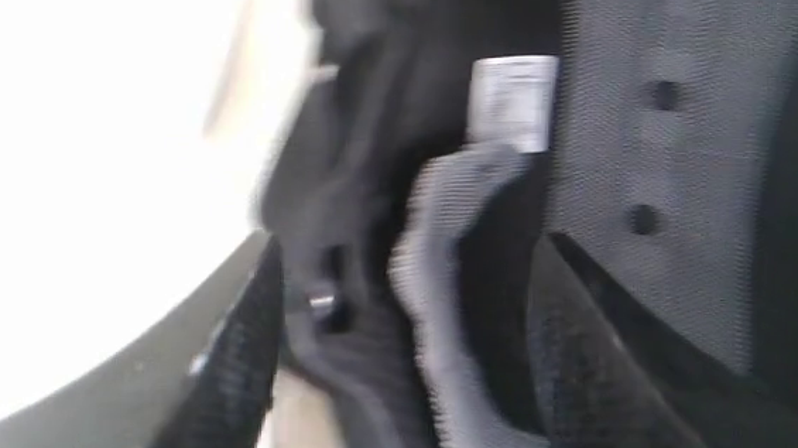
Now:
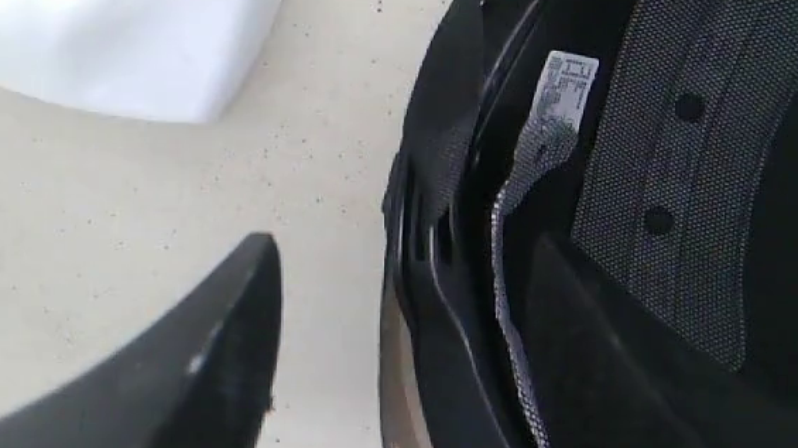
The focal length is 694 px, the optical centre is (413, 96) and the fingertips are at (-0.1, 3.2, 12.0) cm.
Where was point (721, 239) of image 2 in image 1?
[719, 233]
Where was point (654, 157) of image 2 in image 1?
[626, 152]
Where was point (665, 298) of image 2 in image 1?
[654, 303]
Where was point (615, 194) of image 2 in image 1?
[586, 195]
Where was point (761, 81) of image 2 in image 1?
[741, 60]
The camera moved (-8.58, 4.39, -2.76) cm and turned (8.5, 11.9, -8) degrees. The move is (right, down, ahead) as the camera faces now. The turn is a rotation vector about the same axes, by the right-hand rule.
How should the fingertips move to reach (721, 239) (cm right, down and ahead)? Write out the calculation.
In image 1: (719, 233)
Lens distortion: small
With the camera's turn undone = (719, 233) rotated by (-8.5, -11.9, 8) degrees = (541, 363)
Parallax in x = 541 - 721 = -180 px
Pixels from centre = 541 - 413 = 128 px
Depth = (focal length * move right - pixels from centre * move ahead) / parallax = (694 * (-8.58) - 128 * (-2.76)) / (-180) = (-5954.52 - (-353.28)) / (-180) = -5601.24 / (-180) = 31.1 cm
Right of the camera ≈ 13.6 cm
Down from the camera ≈ 6.3 cm
From the fingertips = (right, down, depth) - fingertips = (13.6, 6.3, 31.1) - (-0.1, 3.2, 12.0) = (13.7, 3.1, 19.1) cm
Would closing now pinch that exact spot? no
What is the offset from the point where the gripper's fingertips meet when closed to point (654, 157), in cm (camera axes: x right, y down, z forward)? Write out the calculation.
In image 1: (626, 152)
Lens distortion: small
With the camera's turn undone = (626, 152) rotated by (-8.5, -11.9, 8) degrees = (463, 272)
Parallax in x = 463 - 654 = -191 px
Pixels from centre = 463 - 413 = 50 px
Depth = (focal length * move right - pixels from centre * move ahead) / parallax = (694 * (-8.58) - 50 * (-2.76)) / (-191) = (-5954.52 - (-138)) / (-191) = -5816.52 / (-191) = 30.5 cm
Right of the camera = (x - centre x) * depth / focal length = (654 - 413) * 30.5 / 694 = 10.6 cm
Down from the camera = (y - centre y) * depth / focal length = (157 - 96) * 30.5 / 694 = 2.7 cm
From the fingertips = (right, down, depth) - fingertips = (10.6, 2.7, 30.5) - (-0.1, 3.2, 12.0) = (10.7, -0.5, 18.5) cm
Would closing now pinch that exact spot? no
